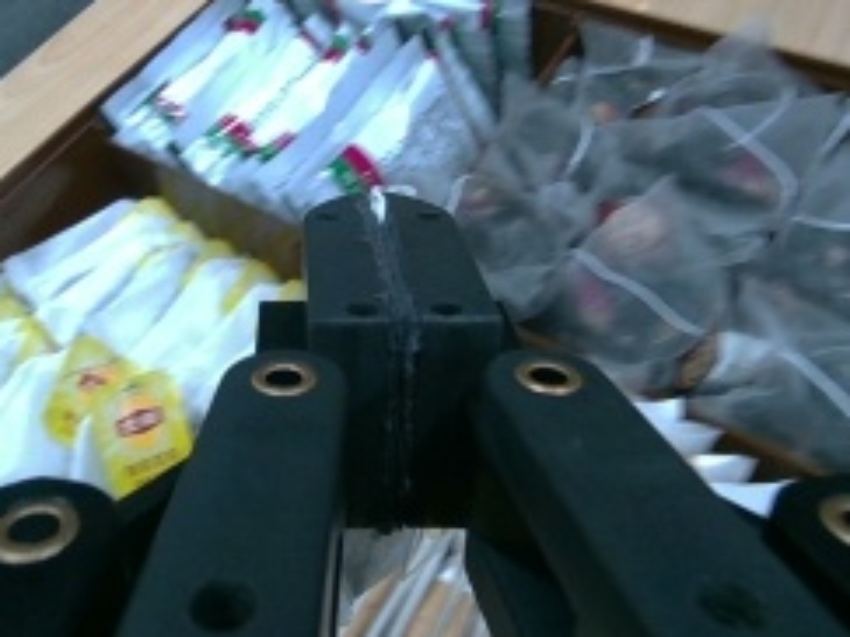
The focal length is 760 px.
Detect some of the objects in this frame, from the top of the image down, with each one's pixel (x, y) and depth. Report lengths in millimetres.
1. mesh tea bag: [739, 68], 222 mm
2. mesh tea bag: [617, 71], 241 mm
3. mesh tea bag: [739, 173], 206 mm
4. mesh tea bag: [519, 253], 202 mm
5. mesh tea bag: [645, 288], 188 mm
6. yellow tea bag packet: [89, 369], 216 mm
7. yellow tea bag packet: [141, 428], 208 mm

